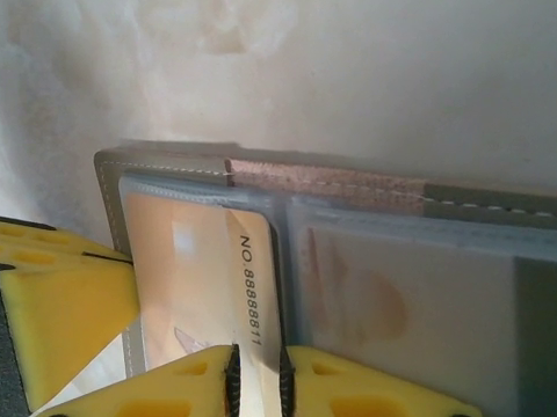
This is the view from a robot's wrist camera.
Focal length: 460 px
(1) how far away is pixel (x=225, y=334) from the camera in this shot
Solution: approximately 4.3 inches
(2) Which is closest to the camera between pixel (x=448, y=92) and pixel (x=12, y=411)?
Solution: pixel (x=448, y=92)
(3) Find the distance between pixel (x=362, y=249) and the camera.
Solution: approximately 3.2 inches
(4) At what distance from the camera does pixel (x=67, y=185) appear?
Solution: approximately 6.4 inches
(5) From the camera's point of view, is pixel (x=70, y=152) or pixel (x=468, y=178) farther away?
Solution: pixel (x=70, y=152)
